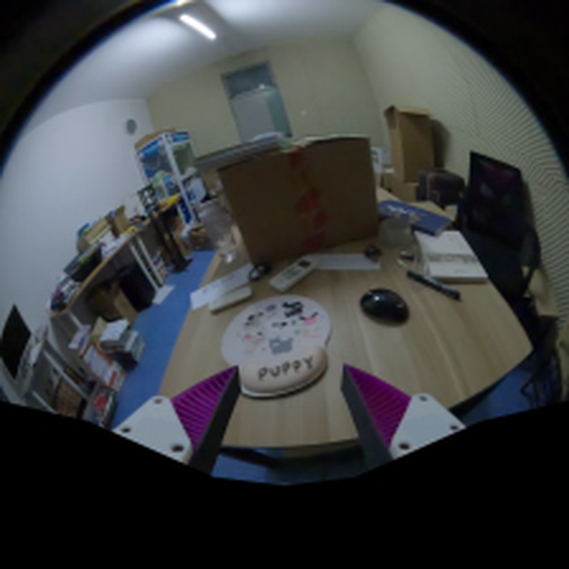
Operator: Where in the image do you see a round wooden table, and how far from the camera (in cm)?
Robot: x=445, y=344, 31.3 centimeters
Operator: Need depth of the round pale mouse mat from the camera.
Robot: 43.5 centimeters
Operator: Find the distance between the large open cardboard box @ x=301, y=194 and pixel x=410, y=318.
Robot: 40.5 centimeters
Operator: Do you see a dark computer mouse anywhere?
Robot: Yes
Operator: What distance separates pixel x=179, y=255 from pixel x=153, y=301?
Robot: 68.3 centimeters
Operator: I want to know how far pixel x=372, y=448 is from pixel x=270, y=316.
Robot: 42.5 centimeters
